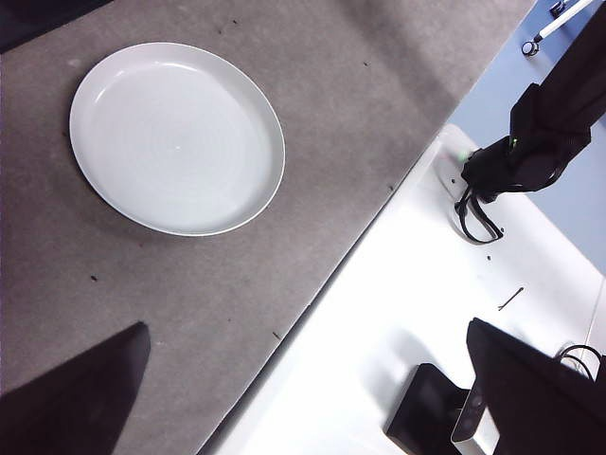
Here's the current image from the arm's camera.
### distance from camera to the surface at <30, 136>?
around 34.5 cm

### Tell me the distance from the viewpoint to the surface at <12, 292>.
around 31.1 cm

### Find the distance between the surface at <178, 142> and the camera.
around 39.5 cm

